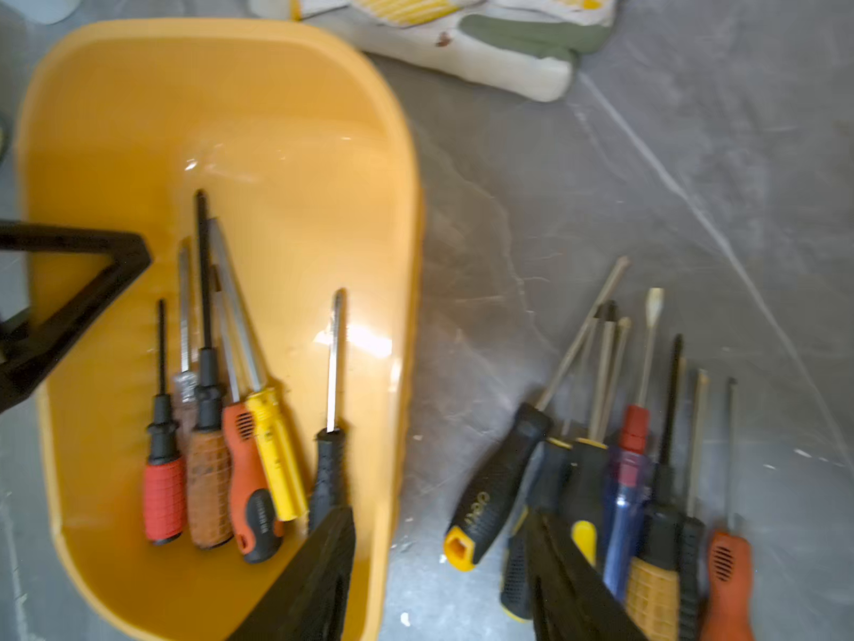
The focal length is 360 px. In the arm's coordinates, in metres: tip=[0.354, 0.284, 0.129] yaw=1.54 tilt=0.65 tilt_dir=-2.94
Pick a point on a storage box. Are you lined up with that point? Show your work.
Storage box: at (132, 111)
Going straight down, the gripper lands at: (465, 450)
Error right in the picture ~ -0.143 m
Error up in the picture ~ 0.150 m
Picture right, in the arm's axes = (cos(yaw), sin(yaw)) = (cos(1.54), sin(1.54)) = (0.031, 1.000)
Picture up, in the arm's axes = (-sin(yaw), cos(yaw)) = (-1.000, 0.031)
Move = error right * picture right + error up * picture up = -0.143 * (0.031, 1.000) + 0.150 * (-1.000, 0.031) = (-0.154, -0.138) m
Target = tip + move = (0.354, 0.284) + (-0.154, -0.138) = (0.200, 0.146) m
Distance to move = sqrt((-0.154)**2 + (-0.138)**2) = 0.207 m
Lined up (within 0.02 m)? 0.207 >= 0.02, so no
